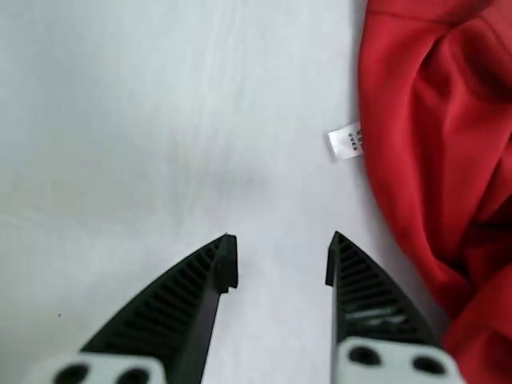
What's the depth to the red shirt in m? Leave out the unit.
0.175
Need depth of the small white label from the camera. Report lengths in m. Leave out the unit.
0.178
The small white label less wide than 0.04m? Reply YES or NO.
YES
Any idea how far the small white label near x=346, y=142 is from the red shirt near x=432, y=136 in m? Leave out the unit.
0.041
